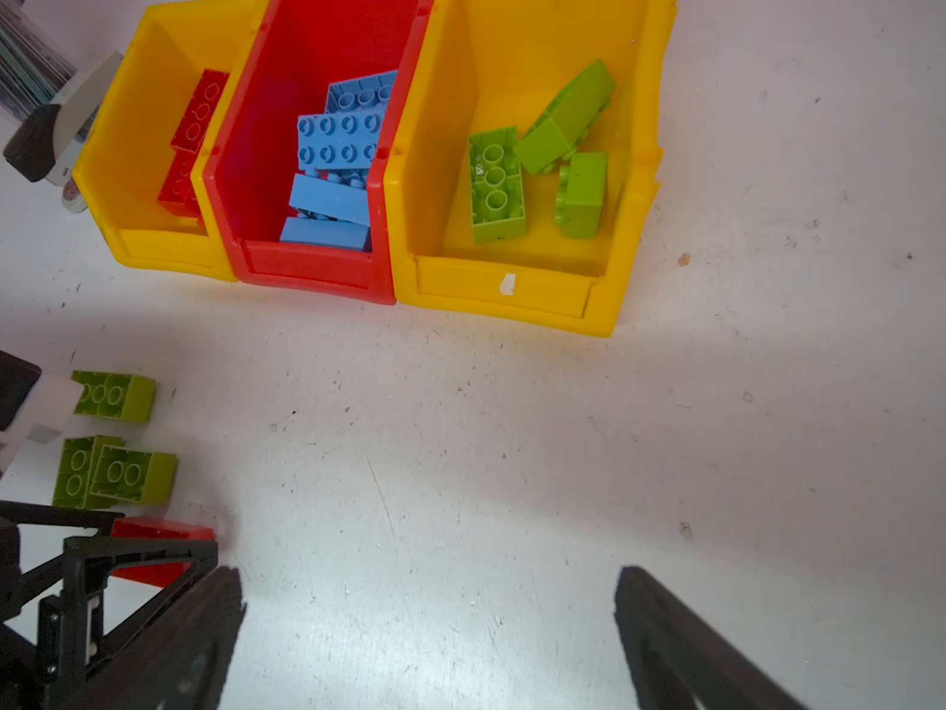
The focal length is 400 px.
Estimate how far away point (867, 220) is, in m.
0.210
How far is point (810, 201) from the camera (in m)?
0.220
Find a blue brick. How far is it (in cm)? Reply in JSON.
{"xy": [332, 234], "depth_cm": 26.0}
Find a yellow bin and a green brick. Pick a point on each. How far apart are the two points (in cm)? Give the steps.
Yellow bin: at (504, 51), depth ~ 25.8 cm
Green brick: at (560, 128), depth ~ 21.7 cm
Gap across the image ~ 7.2 cm
Depth gap = 25.8 - 21.7 = 4.1 cm
Total distance = sqrt(gap across the image**2 + depth gap**2) = sqrt(7.2**2 + 4.1**2) = 8.3 cm
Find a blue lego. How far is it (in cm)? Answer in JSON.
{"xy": [328, 199], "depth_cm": 25.0}
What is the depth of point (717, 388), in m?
0.209
